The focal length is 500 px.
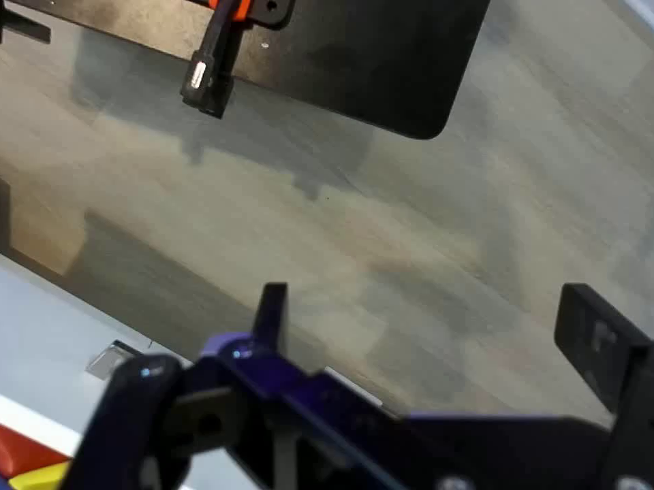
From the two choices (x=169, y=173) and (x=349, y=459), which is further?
(x=169, y=173)

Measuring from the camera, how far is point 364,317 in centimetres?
122.1

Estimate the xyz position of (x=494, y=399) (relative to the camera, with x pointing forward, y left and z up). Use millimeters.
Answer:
(1319, -443, -410)

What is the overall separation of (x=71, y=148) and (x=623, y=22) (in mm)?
1218

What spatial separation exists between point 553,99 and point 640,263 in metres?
0.491

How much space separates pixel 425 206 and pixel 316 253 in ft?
0.907

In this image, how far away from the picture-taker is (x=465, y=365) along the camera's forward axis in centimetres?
128.0

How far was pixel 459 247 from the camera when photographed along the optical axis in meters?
1.196

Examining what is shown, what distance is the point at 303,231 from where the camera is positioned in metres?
1.150

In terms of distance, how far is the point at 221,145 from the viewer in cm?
108.1

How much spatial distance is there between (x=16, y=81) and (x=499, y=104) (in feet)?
3.314

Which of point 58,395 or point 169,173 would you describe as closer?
point 58,395

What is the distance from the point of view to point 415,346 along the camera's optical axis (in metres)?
1.252

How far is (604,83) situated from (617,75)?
3.4 centimetres

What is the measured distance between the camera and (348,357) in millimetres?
1245

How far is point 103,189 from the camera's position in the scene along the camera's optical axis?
42.23 inches

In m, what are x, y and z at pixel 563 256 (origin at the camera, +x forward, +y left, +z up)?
(1.233, -0.584, -0.029)

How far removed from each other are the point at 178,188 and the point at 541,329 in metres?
0.958

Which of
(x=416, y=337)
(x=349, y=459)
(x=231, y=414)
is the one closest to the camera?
(x=349, y=459)

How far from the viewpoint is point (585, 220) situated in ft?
3.984

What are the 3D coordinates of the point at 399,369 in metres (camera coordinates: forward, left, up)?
(1.265, -0.184, -0.315)

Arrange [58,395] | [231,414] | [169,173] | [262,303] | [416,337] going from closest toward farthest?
[231,414], [262,303], [58,395], [169,173], [416,337]

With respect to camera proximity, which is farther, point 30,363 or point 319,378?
point 30,363
